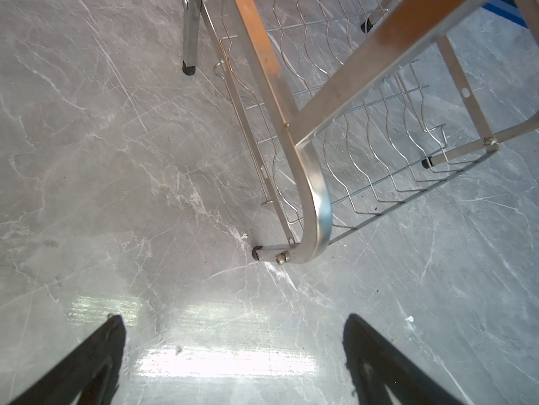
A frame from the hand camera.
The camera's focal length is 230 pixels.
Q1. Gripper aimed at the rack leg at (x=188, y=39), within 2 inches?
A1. No

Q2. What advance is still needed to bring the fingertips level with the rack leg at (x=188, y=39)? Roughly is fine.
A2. 9 inches

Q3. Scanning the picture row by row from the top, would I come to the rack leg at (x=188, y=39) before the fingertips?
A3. Yes

